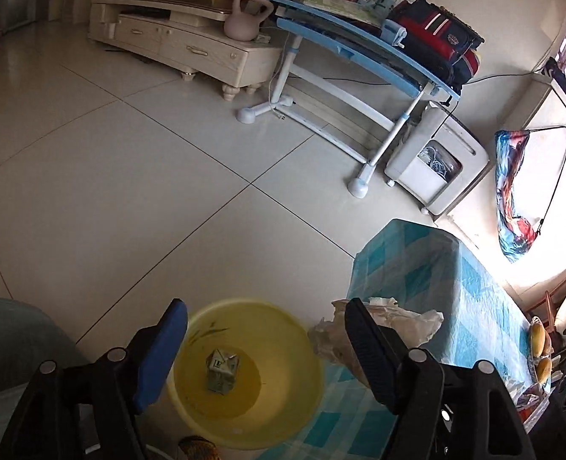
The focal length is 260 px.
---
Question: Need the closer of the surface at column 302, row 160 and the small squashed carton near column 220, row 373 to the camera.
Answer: The small squashed carton near column 220, row 373.

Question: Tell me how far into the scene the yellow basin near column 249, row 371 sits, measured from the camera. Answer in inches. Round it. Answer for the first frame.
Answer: 19 inches.

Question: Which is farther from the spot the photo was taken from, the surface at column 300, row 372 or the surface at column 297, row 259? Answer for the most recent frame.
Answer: The surface at column 297, row 259.

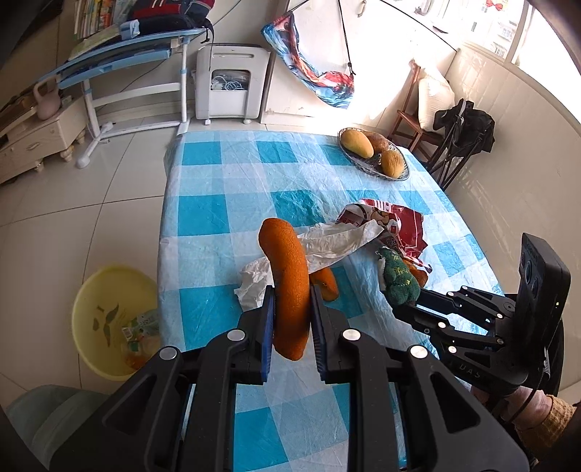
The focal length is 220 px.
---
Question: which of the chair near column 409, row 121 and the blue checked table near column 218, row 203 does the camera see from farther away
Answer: The chair.

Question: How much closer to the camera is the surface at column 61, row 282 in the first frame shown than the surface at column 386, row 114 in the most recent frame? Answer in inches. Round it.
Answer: 33 inches.

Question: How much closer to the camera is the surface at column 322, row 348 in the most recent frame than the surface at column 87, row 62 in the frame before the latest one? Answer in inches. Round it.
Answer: 39 inches.

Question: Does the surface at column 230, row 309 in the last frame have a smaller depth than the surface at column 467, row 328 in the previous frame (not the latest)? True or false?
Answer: True.

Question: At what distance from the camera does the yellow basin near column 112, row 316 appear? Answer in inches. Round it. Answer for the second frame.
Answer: 15 inches.

